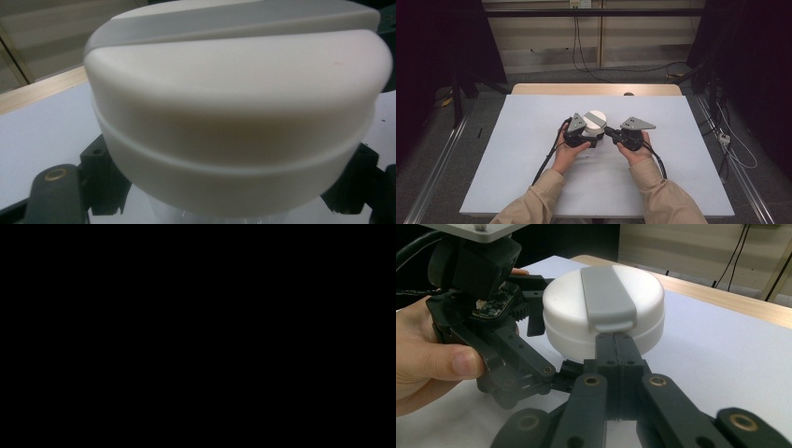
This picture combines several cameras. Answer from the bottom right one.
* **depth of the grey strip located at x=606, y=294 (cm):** 10.1
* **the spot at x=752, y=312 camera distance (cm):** 33.0
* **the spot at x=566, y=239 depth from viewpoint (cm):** 91.7
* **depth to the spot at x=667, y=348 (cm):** 24.6
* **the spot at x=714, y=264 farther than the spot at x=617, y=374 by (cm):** 117.2
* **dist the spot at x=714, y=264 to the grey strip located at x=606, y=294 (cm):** 142.9
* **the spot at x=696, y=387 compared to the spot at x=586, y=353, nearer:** spot at x=586, y=353
